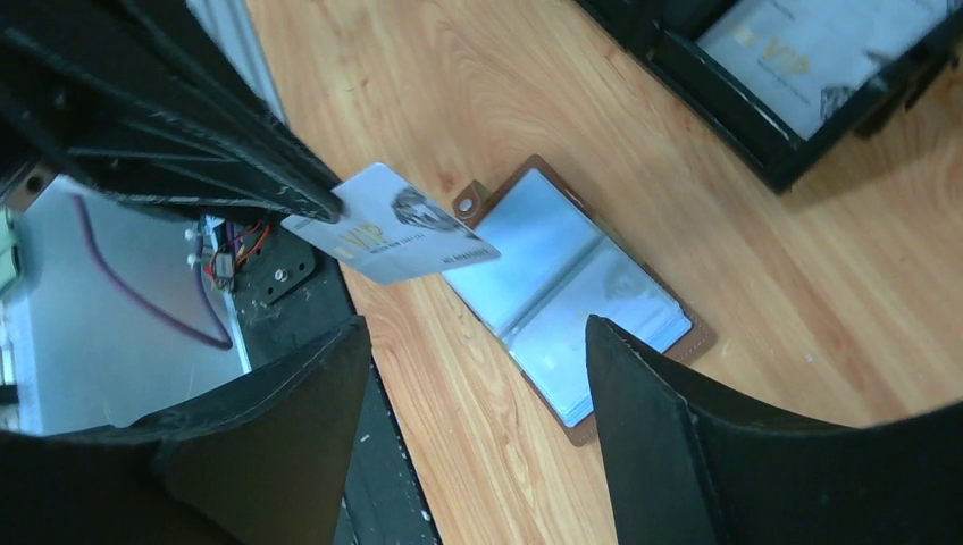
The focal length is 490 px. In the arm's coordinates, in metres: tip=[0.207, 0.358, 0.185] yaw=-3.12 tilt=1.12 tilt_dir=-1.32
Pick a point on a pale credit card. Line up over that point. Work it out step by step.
Pale credit card: at (395, 237)
Spot straight below the gripper: (587, 347)
Offset right in the picture ≈ -0.030 m
Offset up in the picture ≈ 0.035 m
Picture right, in the arm's axes = (cos(yaw), sin(yaw)) = (cos(-3.12), sin(-3.12)) = (-1.000, -0.022)
Picture up, in the arm's axes = (-sin(yaw), cos(yaw)) = (0.022, -1.000)
Move = offset right * picture right + offset up * picture up = -0.030 * (-1.000, -0.022) + 0.035 * (0.022, -1.000) = (0.031, -0.034) m
Target = tip + move = (0.207, 0.358) + (0.031, -0.034) = (0.238, 0.324) m
Distance to move = sqrt(0.031^2 + (-0.034)^2) = 0.046 m
Lined up already (within 0.02 m)? 0.046 >= 0.02, so no
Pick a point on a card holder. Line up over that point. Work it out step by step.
Card holder: at (472, 204)
Spot straight below the gripper: (587, 347)
Offset right in the picture ≈ -0.066 m
Offset up in the picture ≈ 0.093 m
Picture right, in the arm's axes = (cos(yaw), sin(yaw)) = (cos(-3.12), sin(-3.12)) = (-1.000, -0.022)
Picture up, in the arm's axes = (-sin(yaw), cos(yaw)) = (0.022, -1.000)
Move = offset right * picture right + offset up * picture up = -0.066 * (-1.000, -0.022) + 0.093 * (0.022, -1.000) = (0.068, -0.092) m
Target = tip + move = (0.207, 0.358) + (0.068, -0.092) = (0.275, 0.266) m
Distance to move = sqrt(0.068^2 + (-0.092)^2) = 0.114 m
Lined up already (within 0.02 m)? 0.114 >= 0.02, so no
